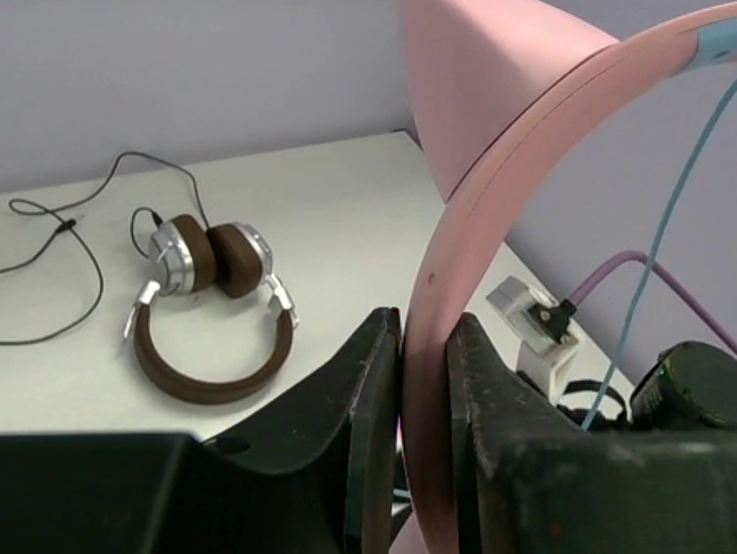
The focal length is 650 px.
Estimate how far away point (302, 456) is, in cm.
6.9
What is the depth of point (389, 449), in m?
0.12
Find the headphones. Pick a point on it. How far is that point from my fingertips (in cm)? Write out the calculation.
Where the fingertips would meet: at (424, 322), depth ≈ 14.9 cm
Headphones: at (229, 257), depth ≈ 66.0 cm
Forward = object depth - fingertip depth = 66.0 - 14.9 = 51.1 cm
Right of the fingertips ≈ -21.8 cm
Down from the fingertips ≈ -1.0 cm
Total distance = √(forward² + right² + down²) = √(51.1² + (-21.8)² + (-1.0)²) = 55.6 cm
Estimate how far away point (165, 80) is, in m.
0.70
